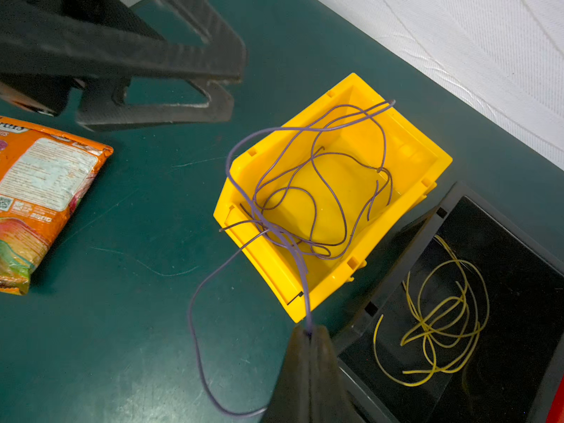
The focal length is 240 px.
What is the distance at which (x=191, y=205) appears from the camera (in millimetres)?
273

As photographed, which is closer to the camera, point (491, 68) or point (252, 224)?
point (252, 224)

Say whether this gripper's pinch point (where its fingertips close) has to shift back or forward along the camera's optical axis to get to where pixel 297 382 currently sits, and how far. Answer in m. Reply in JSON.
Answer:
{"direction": "back", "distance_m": 0.032}

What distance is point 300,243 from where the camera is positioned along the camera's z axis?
251mm

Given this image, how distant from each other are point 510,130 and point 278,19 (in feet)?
1.267

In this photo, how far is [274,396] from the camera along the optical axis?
6.3 centimetres

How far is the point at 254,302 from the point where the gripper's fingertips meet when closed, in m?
0.151

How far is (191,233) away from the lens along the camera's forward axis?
0.862ft

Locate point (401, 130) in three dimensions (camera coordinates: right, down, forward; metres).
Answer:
(0.112, -0.070, 0.210)

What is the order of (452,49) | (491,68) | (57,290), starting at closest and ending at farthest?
1. (57,290)
2. (491,68)
3. (452,49)

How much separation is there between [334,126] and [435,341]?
215mm

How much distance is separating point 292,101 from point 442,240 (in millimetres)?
242

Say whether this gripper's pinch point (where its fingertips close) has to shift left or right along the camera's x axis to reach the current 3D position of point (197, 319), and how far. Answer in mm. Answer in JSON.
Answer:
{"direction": "left", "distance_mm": 88}

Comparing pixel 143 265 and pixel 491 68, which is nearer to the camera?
pixel 143 265

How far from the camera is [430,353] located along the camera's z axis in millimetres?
211

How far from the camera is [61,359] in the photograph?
23.1 cm

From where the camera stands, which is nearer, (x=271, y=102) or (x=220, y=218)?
(x=220, y=218)

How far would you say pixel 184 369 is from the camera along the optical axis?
0.731 feet

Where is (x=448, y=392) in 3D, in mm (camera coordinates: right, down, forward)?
(147, 148, 198)

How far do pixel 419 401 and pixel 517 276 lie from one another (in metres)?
0.136

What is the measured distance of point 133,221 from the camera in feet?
0.883

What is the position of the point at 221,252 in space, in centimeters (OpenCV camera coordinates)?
(-6.1, 3.9, 25.5)

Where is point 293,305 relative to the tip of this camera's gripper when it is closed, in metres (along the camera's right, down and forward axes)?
(0.000, 0.023, 0.101)

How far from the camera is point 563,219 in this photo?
0.835 feet

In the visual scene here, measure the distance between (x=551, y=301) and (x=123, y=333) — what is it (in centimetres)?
36.5

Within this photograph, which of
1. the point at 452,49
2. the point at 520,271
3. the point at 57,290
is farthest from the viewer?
the point at 452,49

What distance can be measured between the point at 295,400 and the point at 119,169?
309 mm
